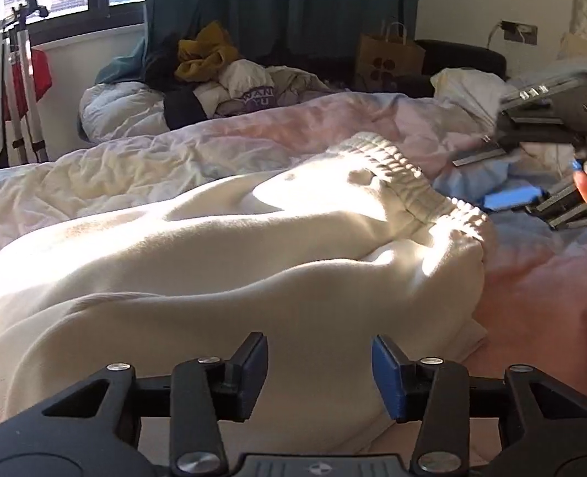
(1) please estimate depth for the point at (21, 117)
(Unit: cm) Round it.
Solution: 122 centimetres
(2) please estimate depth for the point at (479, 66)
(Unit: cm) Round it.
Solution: 153 centimetres
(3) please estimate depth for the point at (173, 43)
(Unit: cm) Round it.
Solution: 132 centimetres
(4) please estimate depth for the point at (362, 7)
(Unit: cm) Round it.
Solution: 178 centimetres
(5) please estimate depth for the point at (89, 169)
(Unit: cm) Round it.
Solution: 55 centimetres
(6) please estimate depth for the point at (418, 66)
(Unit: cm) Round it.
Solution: 162 centimetres
